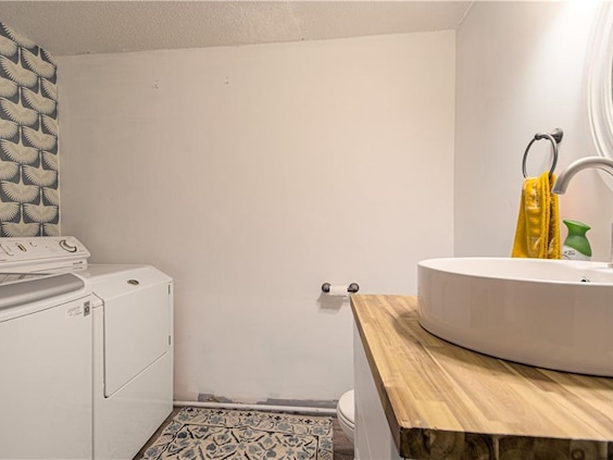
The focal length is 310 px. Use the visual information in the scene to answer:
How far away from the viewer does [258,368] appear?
6.09 feet

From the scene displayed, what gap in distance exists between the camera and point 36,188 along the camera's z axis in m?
1.80

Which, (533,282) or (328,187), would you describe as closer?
(533,282)

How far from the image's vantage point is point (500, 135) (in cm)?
133

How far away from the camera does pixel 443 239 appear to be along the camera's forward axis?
1779mm

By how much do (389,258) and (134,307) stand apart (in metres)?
1.38

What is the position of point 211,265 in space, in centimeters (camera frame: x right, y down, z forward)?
(-59, 22, 188)

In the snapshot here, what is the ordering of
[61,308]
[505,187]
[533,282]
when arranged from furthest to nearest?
[505,187] > [61,308] > [533,282]

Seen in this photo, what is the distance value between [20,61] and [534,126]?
2.58m

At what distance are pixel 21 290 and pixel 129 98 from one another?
4.63 ft

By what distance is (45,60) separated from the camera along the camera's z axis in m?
1.85

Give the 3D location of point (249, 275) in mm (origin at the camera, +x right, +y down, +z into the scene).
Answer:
(-348, 278, 1854)

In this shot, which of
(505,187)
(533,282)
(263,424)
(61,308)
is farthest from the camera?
(263,424)

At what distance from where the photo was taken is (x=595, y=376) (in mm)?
463

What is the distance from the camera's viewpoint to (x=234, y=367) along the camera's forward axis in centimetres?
187

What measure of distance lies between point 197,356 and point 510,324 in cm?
183

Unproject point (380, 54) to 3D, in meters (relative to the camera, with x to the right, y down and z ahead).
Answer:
(0.43, -1.01, 1.77)

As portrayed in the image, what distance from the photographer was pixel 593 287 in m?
0.45

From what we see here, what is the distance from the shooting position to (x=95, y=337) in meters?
1.21

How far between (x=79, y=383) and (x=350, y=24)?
81.9 inches

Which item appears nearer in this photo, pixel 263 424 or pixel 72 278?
pixel 72 278

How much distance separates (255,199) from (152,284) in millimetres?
738
